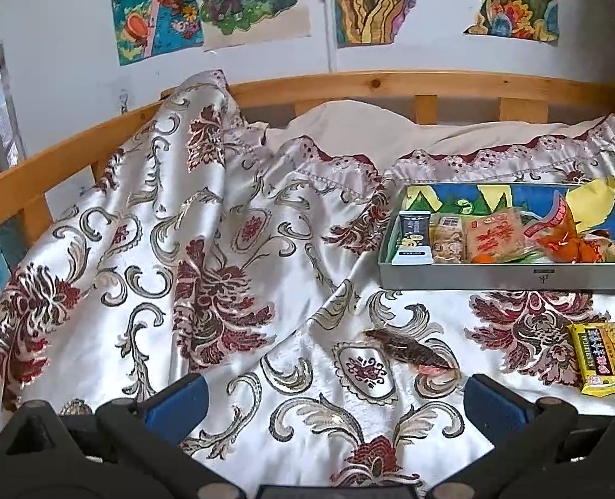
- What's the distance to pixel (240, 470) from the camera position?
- 9.6 inches.
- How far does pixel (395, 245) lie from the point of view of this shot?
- 19.5 inches.
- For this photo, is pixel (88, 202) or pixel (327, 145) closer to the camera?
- Pixel (88, 202).
